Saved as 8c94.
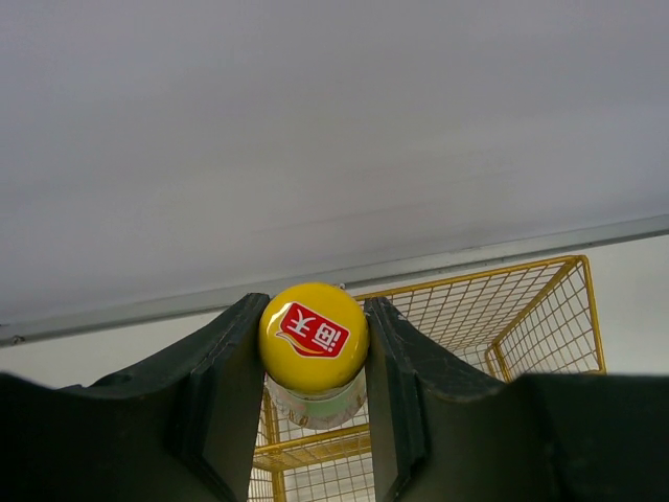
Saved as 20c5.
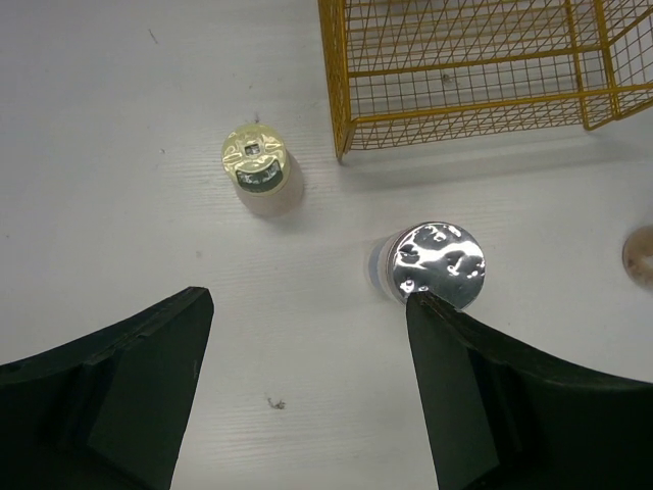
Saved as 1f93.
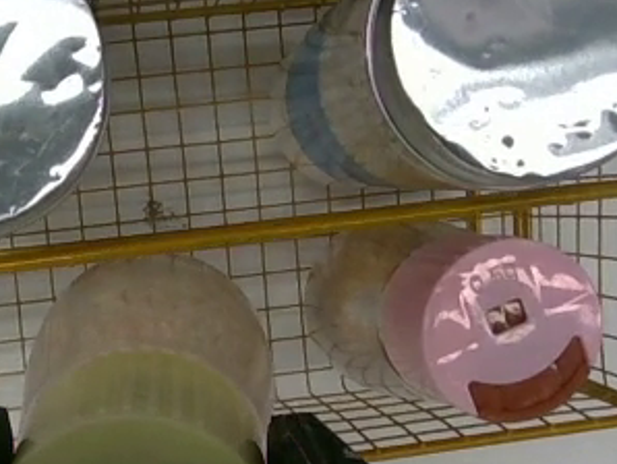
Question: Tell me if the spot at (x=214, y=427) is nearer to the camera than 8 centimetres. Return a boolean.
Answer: false

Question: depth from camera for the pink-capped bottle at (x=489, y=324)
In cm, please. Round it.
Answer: about 21 centimetres

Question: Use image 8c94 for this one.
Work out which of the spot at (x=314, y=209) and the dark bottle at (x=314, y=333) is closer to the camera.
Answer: the dark bottle at (x=314, y=333)

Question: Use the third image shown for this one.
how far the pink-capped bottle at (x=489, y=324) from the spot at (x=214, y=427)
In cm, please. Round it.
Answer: about 11 centimetres

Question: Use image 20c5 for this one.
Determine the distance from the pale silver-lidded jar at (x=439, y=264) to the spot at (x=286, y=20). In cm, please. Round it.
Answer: about 30 centimetres

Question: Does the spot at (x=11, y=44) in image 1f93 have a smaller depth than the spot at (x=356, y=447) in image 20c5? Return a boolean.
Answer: true

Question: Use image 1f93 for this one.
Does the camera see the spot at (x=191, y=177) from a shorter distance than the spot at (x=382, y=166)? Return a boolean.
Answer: false

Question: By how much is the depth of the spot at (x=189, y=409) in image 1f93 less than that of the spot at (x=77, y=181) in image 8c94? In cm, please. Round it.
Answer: 23 centimetres

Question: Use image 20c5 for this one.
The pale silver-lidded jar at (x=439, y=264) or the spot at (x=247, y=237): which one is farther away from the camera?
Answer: the spot at (x=247, y=237)

